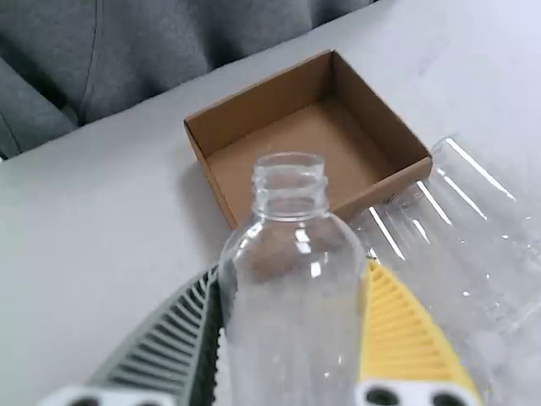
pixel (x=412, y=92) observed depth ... 38.1 centimetres
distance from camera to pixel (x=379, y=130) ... 34.9 centimetres
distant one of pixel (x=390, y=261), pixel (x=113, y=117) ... pixel (x=113, y=117)
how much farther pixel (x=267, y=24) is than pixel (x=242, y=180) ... 8.0 centimetres
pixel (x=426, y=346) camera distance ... 8.7 centimetres
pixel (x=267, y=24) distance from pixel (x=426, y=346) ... 43.8 centimetres
